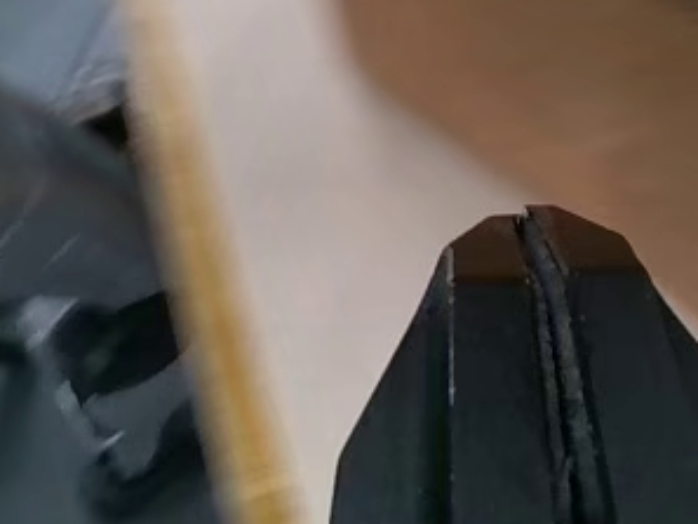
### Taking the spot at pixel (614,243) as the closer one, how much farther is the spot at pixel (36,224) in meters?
About 0.348 m

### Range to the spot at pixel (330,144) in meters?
About 0.152 m

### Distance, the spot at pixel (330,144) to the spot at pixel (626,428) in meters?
About 0.098 m

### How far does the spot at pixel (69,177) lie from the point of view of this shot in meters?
About 0.440 m

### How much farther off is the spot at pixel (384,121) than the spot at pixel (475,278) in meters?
About 0.077 m

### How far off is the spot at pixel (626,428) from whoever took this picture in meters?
About 0.062 m

